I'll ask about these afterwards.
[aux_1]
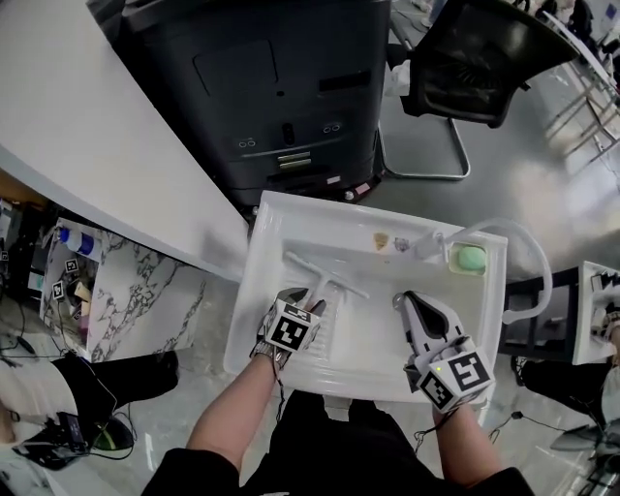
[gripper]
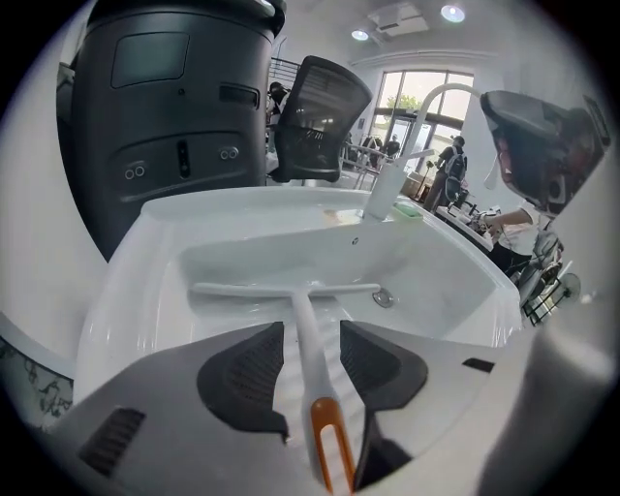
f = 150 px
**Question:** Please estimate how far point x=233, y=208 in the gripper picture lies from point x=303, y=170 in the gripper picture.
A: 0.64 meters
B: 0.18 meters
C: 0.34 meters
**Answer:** A

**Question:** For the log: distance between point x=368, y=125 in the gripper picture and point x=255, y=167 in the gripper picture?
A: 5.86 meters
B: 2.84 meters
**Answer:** A

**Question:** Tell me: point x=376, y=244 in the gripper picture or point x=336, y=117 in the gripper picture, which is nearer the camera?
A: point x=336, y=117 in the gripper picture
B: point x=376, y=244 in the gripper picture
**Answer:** B

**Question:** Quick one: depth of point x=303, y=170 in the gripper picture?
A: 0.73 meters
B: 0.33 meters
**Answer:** A

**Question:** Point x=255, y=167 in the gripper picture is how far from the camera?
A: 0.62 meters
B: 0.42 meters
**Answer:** B

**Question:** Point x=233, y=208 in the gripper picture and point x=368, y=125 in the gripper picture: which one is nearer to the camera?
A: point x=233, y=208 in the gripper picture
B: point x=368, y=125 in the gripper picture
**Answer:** A

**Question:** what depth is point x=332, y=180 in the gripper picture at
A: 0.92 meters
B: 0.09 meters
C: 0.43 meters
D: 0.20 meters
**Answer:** A

